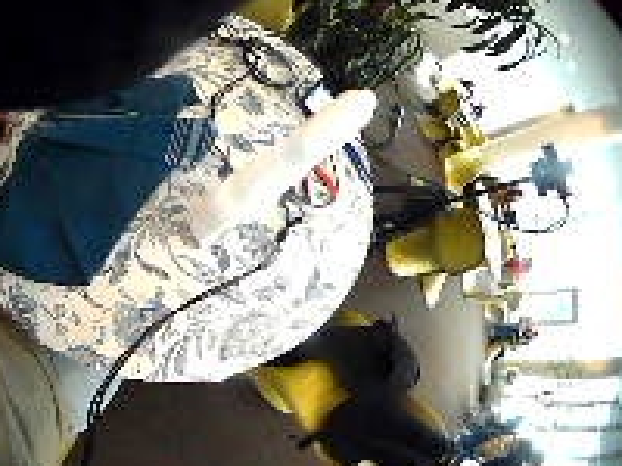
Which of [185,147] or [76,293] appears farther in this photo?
[185,147]

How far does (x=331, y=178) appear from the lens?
1.708 feet

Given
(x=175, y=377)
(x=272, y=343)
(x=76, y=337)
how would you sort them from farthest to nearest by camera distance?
(x=272, y=343) → (x=175, y=377) → (x=76, y=337)

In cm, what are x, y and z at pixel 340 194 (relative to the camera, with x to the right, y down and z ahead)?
(6.8, -8.9, 54.2)

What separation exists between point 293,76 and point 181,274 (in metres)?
0.55

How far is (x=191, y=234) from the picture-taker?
319mm

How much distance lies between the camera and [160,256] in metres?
0.28

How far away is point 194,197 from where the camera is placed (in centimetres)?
33.7

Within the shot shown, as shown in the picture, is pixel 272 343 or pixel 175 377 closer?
pixel 175 377

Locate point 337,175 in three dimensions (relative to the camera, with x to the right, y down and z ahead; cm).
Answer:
(6.2, -13.3, 54.7)

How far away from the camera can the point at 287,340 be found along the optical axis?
382mm

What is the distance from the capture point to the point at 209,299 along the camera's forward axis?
0.31 meters

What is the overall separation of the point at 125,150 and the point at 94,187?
66 mm

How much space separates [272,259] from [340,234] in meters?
0.18

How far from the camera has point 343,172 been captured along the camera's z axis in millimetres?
568

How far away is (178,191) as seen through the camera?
323mm

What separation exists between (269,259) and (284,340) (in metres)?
0.14

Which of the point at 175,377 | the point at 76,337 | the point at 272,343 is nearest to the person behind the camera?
the point at 76,337

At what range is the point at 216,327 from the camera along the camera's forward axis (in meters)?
0.31

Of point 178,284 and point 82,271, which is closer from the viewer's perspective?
point 82,271

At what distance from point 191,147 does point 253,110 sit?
20.2 cm

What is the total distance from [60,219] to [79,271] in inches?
2.94

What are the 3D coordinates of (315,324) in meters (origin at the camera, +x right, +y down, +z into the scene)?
(0.013, 0.173, 0.428)
